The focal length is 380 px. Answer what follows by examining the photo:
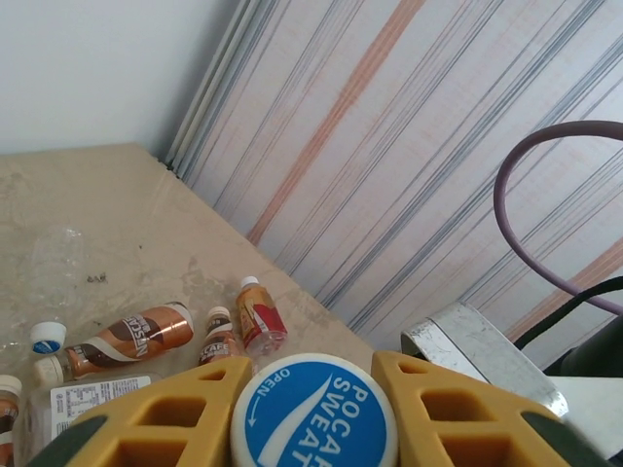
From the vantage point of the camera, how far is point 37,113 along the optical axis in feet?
1.966

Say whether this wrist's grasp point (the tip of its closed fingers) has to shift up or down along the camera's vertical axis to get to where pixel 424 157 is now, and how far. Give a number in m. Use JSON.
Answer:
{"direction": "up", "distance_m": 0.168}

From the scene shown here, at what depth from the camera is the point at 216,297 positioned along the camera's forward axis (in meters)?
0.620

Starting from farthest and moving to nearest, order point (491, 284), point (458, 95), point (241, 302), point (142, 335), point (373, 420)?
point (491, 284)
point (458, 95)
point (241, 302)
point (142, 335)
point (373, 420)

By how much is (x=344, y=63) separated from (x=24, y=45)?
493 mm

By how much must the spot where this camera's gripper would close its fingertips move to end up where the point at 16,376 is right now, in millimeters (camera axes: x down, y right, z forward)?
(106, -283, 270)

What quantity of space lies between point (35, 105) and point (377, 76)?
566 mm

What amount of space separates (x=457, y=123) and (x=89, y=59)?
2.035 feet

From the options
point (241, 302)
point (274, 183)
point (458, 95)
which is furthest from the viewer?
point (274, 183)

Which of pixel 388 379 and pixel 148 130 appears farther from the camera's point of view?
pixel 148 130

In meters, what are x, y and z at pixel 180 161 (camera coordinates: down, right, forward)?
(-0.162, -0.297, 0.886)

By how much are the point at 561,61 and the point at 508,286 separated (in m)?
0.380

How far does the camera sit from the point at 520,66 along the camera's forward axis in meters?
0.598

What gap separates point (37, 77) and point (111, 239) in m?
0.264

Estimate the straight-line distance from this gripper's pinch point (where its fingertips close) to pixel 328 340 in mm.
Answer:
628

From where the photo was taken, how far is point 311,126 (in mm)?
749

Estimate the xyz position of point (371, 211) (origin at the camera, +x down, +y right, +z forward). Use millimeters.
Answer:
(-38, 125, 749)

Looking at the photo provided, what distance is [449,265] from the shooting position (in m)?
0.719

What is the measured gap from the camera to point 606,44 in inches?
21.75

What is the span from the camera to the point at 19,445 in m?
0.320

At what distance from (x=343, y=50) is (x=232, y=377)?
71.6 centimetres

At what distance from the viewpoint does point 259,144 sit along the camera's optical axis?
0.800 meters

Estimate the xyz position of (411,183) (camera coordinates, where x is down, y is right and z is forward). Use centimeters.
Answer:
(-8.9, 19.3, 70.7)

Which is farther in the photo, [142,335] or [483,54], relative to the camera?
[483,54]

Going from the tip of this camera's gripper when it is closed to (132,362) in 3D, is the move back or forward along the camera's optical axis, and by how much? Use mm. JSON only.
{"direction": "forward", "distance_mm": 335}

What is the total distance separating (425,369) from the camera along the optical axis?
77mm

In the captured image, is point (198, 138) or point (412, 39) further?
point (198, 138)
